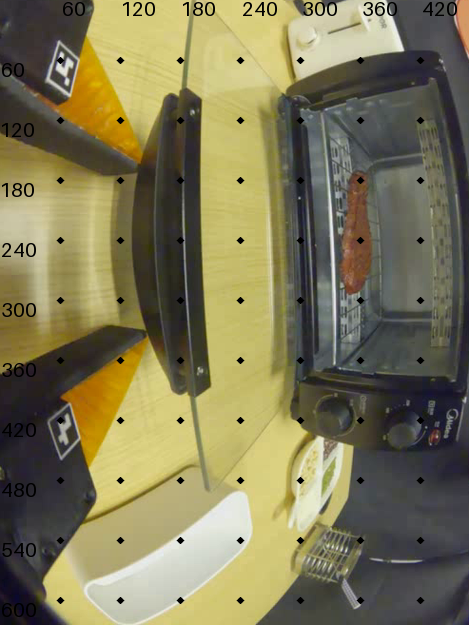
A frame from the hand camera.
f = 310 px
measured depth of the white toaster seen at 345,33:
8.2 inches
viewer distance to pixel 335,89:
7.8 inches
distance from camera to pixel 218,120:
8.0 inches
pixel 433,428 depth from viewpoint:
7.6 inches
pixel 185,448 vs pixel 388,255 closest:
pixel 185,448
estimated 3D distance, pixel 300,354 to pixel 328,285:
2.9 inches
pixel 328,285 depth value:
11.0 inches
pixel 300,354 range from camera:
10.8 inches
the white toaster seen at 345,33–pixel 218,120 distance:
8.7 inches
